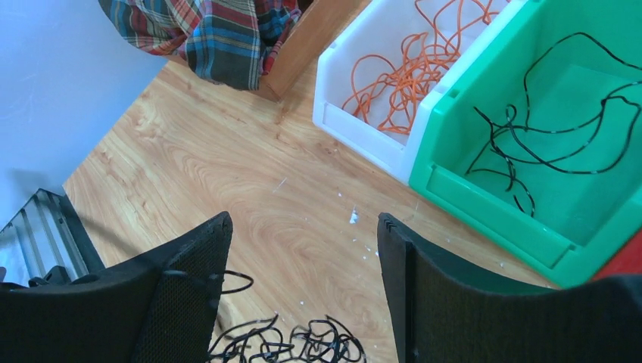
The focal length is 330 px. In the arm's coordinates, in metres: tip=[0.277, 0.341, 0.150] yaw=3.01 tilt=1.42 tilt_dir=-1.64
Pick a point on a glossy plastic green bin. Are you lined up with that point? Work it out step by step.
Glossy plastic green bin: pixel (584, 221)
Where the gripper would land, going straight down: (381, 285)
Offset right in the picture: about 0.145 m
Offset up in the picture: about 0.027 m
Picture right, in the arm's axes = (cos(yaw), sin(yaw)) = (cos(3.01), sin(3.01)) = (-0.991, 0.131)
Picture up, in the arm's axes = (-sin(yaw), cos(yaw)) = (-0.131, -0.991)
Move = offset right * picture right + offset up * picture up = 0.145 * (-0.991, 0.131) + 0.027 * (-0.131, -0.991) = (-0.147, -0.008) m
New position = tip + move = (0.277, 0.341) + (-0.147, -0.008) = (0.130, 0.333) m
Length of the move = sqrt((-0.147)^2 + (-0.008)^2) = 0.147 m
Lined up (within 0.02 m)? 0.147 >= 0.02, so no
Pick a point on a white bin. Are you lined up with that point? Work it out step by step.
White bin: pixel (388, 20)
Where the gripper would land, going straight down: (381, 285)
Offset right in the picture: about 0.047 m
Offset up in the picture: about 0.222 m
Picture right, in the arm's axes = (cos(yaw), sin(yaw)) = (cos(3.01), sin(3.01)) = (-0.991, 0.131)
Picture up, in the arm's axes = (-sin(yaw), cos(yaw)) = (-0.131, -0.991)
Move = offset right * picture right + offset up * picture up = 0.047 * (-0.991, 0.131) + 0.222 * (-0.131, -0.991) = (-0.076, -0.214) m
New position = tip + move = (0.277, 0.341) + (-0.076, -0.214) = (0.201, 0.127) m
Length of the move = sqrt((-0.076)^2 + (-0.214)^2) = 0.227 m
Lined up (within 0.02 m)? 0.227 >= 0.02, so no
